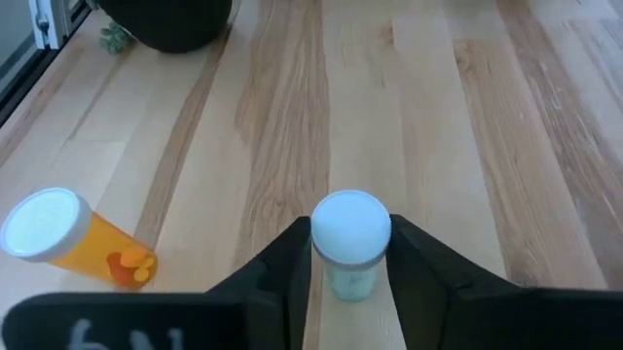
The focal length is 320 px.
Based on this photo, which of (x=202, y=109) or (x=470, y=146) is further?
(x=202, y=109)

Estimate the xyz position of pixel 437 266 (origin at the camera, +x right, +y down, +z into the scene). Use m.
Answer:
(0.027, 0.020, 0.069)

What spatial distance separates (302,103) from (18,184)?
0.604 feet

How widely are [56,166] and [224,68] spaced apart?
5.05 inches

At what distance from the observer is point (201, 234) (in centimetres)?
16.8

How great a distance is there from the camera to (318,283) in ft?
0.498

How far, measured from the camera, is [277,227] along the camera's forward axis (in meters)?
0.168

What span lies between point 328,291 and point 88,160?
172 mm

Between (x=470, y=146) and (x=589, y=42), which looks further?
(x=589, y=42)

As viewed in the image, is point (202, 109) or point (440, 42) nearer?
point (202, 109)

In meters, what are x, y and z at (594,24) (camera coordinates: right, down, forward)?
(0.213, -0.116, 0.240)

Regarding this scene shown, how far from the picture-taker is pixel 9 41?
0.890 ft

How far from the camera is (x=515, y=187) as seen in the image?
172 mm

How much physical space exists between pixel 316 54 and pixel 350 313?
185 mm

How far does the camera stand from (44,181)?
0.631ft

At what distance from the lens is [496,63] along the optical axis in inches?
8.83

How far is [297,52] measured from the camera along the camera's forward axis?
9.59 inches
